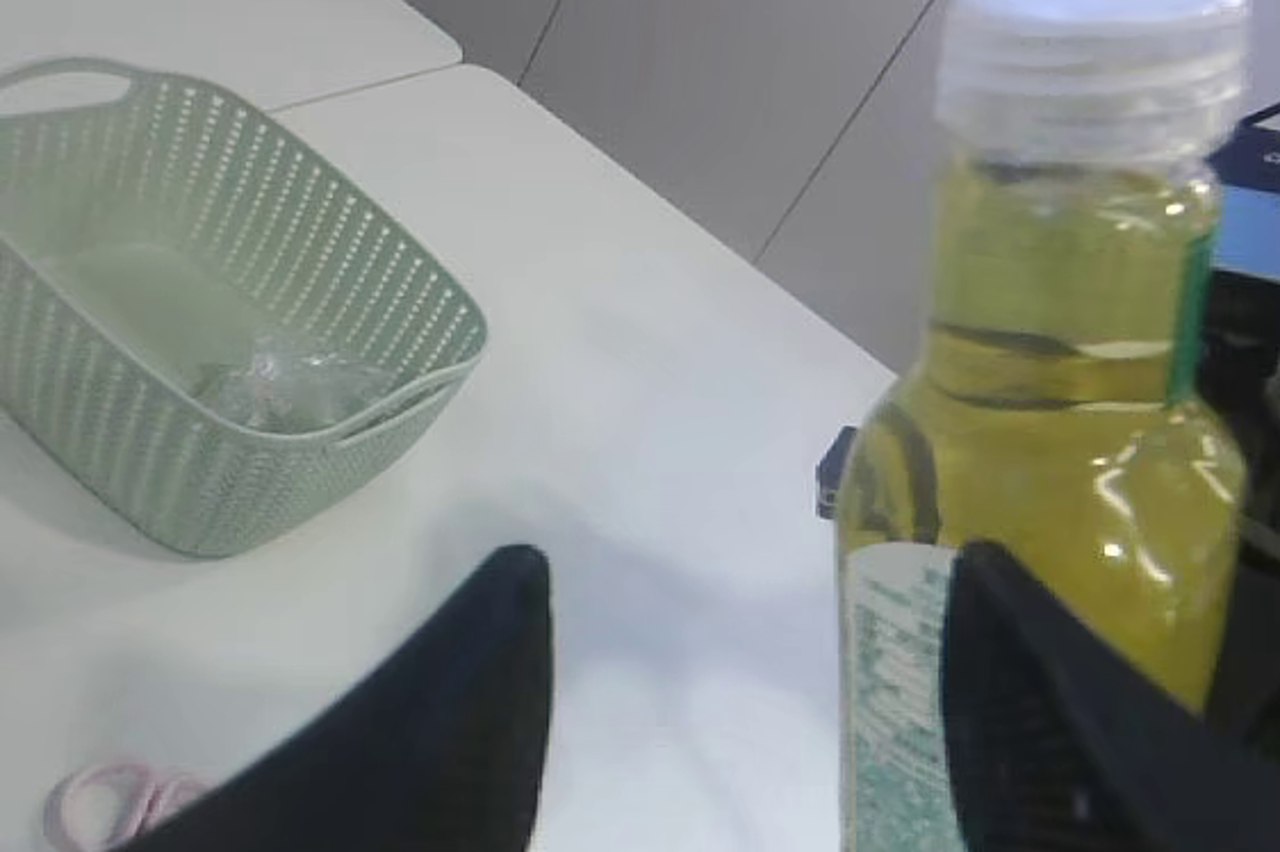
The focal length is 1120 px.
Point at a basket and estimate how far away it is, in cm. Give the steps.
Location: (340, 272)
Opposite edges: (43, 448), (307, 147)
Size in pixels = sqrt((307 - 43)^2 + (448 - 147)^2) = 400 px
True size ≈ 17.5 cm
Distance from the camera = focal length * true size / size in pixels = 1120 * 17.5 / 400 = 49.0 cm
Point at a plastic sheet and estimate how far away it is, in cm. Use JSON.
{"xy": [283, 386], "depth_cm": 49.0}
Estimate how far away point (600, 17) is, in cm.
140.8
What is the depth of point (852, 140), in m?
1.368
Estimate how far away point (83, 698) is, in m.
0.389
